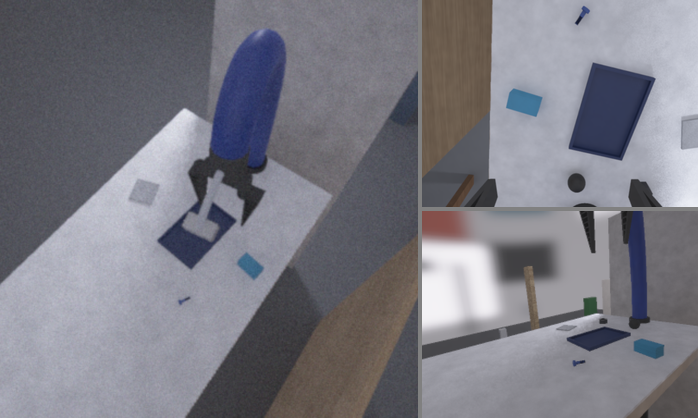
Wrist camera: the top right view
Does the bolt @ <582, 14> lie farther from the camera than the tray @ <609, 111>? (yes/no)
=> No.
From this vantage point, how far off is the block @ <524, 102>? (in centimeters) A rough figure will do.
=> 39 centimeters.
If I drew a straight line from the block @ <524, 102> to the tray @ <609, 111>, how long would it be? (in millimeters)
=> That's roughly 180 millimeters.
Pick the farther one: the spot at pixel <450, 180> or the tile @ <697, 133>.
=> Looks like the spot at pixel <450, 180>.
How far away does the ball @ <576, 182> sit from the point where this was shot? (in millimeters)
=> That's 439 millimeters.
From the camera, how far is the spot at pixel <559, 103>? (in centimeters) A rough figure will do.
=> Close to 41 centimeters.
